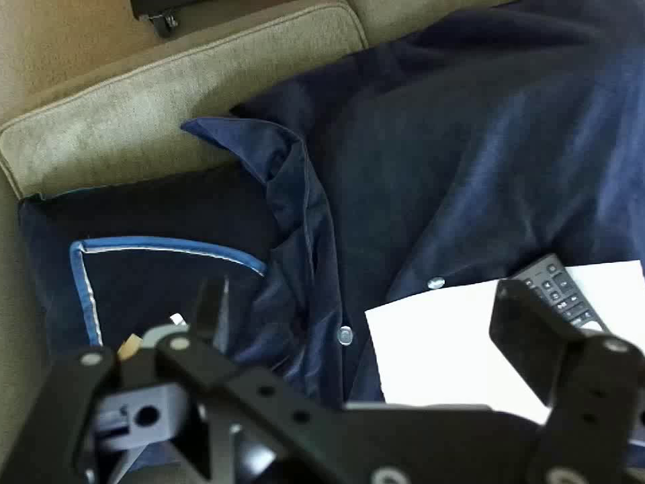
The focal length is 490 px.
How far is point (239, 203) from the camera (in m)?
0.653
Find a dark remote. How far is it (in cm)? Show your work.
Position in the image: (561, 288)
Endpoints: (530, 265), (602, 320)
Apparent size = √((602 − 530)² + (320 − 265)²) = 91 px
Physical size ≈ 8.8 cm
Depth = focal length × physical size / apparent size = 490 × 8.8 / 91 = 47.4 cm
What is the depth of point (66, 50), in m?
1.051
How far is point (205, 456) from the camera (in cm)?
10.4
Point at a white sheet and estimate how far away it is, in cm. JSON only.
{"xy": [450, 342], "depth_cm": 54.4}
